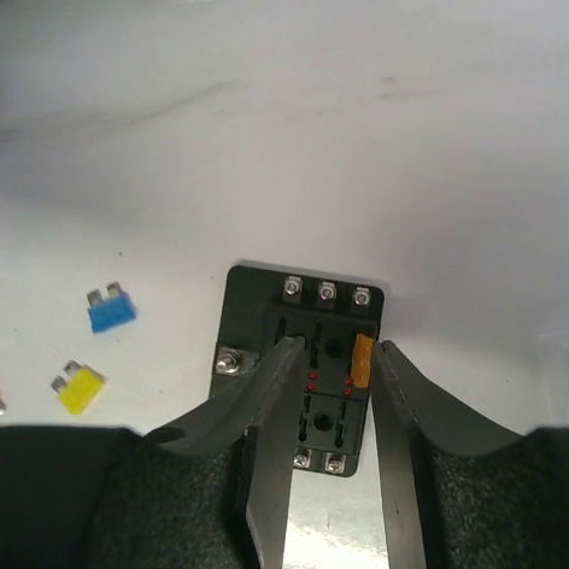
The horizontal offset in the image from the tool tip to the fuse box at column 318, row 416 is 0.5 cm to the left.
